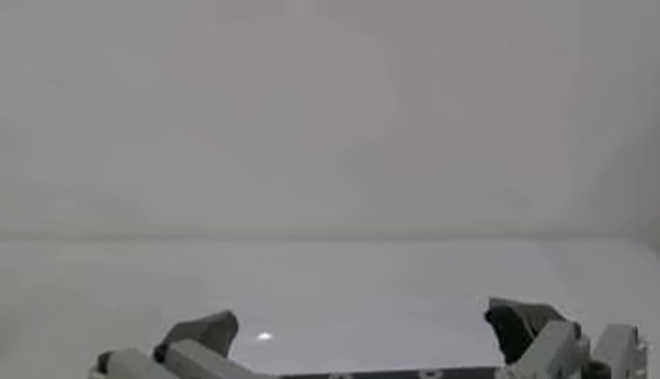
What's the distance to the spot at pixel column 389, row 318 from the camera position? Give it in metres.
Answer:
Approx. 0.459 metres.
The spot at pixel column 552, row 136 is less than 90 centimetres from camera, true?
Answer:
Yes.
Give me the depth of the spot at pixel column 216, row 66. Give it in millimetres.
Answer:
Approx. 581 millimetres.
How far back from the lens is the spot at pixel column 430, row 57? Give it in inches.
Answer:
Approx. 22.1 inches.
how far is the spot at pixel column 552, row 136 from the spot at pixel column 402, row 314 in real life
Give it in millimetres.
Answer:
Approx. 238 millimetres.
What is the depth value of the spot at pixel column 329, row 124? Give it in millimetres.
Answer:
Approx. 590 millimetres.
